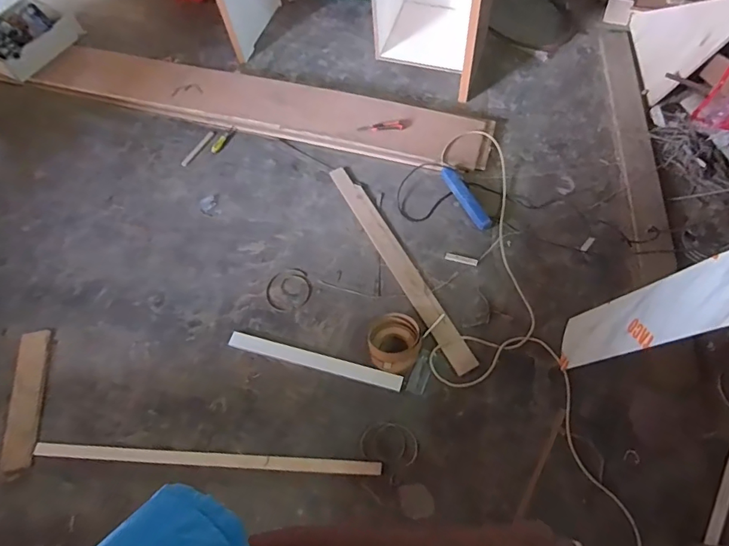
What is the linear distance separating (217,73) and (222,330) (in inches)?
52.40

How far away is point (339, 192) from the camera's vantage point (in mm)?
1943

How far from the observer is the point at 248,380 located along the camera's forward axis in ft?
5.330

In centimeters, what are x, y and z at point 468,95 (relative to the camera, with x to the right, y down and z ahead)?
(50.3, -85.6, 217.2)

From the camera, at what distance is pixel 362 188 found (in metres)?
1.958

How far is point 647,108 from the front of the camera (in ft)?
6.589

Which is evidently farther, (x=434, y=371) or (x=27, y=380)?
(x=27, y=380)

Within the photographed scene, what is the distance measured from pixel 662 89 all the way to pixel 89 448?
2.695m

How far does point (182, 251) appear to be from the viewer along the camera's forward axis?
189.6 centimetres

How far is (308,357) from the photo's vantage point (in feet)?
5.387

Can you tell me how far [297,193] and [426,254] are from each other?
63.0 centimetres

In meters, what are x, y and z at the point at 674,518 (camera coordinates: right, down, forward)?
(0.908, 0.721, 1.272)

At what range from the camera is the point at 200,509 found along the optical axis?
0.367 meters

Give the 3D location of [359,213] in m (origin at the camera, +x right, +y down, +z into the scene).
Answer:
(-0.015, -0.242, 1.875)

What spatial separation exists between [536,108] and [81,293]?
2062 mm

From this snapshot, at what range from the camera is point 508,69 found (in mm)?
2233

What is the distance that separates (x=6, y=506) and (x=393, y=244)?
151.9 centimetres

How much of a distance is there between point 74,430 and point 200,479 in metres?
0.506

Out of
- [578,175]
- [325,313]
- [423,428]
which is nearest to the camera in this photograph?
[423,428]

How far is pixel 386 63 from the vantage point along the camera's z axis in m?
2.279

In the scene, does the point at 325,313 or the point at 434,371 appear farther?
the point at 325,313

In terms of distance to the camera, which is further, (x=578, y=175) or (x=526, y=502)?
(x=578, y=175)

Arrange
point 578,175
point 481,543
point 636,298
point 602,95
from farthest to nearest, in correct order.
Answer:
point 602,95
point 578,175
point 636,298
point 481,543
